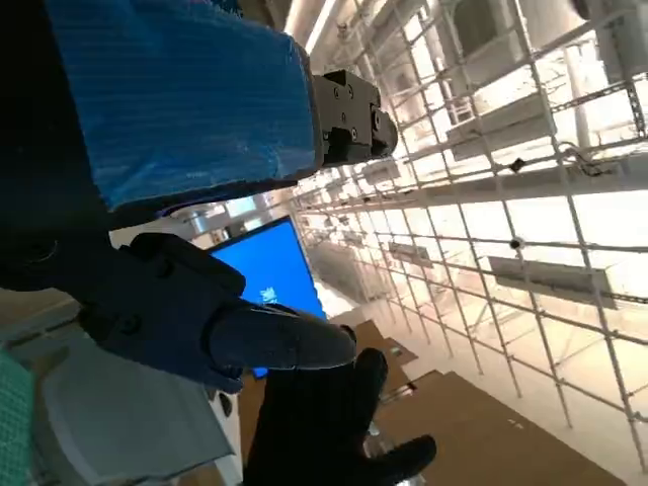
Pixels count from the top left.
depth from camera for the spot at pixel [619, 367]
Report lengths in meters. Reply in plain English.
The depth is 2.81 meters.
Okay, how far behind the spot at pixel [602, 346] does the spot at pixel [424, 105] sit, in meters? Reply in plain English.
0.85 meters, approximately.
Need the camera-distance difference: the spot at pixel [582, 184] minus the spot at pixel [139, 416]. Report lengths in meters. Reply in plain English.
My estimate is 1.51 meters.
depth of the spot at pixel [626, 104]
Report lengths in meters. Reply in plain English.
Estimated at 2.23 meters.
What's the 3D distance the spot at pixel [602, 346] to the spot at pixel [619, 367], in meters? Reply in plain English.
About 0.17 meters.
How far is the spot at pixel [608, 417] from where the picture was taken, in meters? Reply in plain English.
Its depth is about 2.87 meters.
